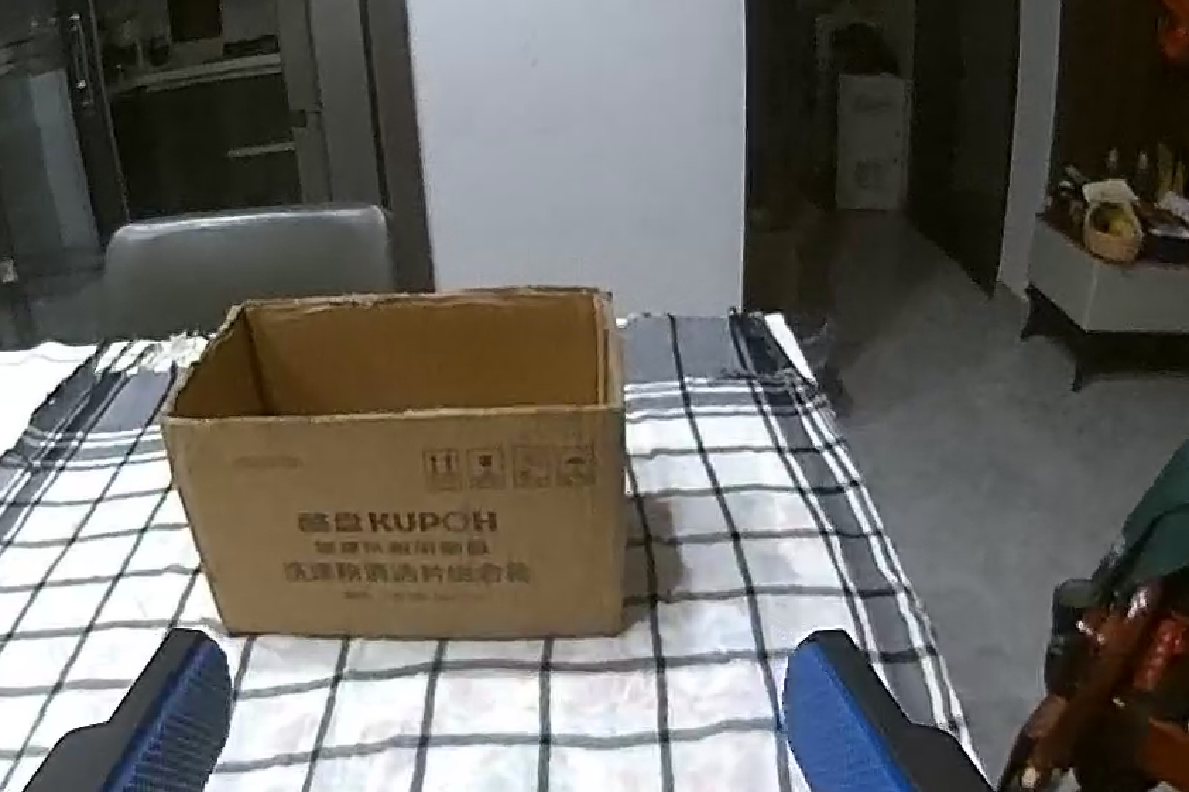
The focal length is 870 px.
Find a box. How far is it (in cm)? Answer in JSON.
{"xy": [380, 468], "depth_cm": 41.6}
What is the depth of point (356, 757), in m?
0.41
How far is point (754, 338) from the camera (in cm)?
79.1
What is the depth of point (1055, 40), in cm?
199.2
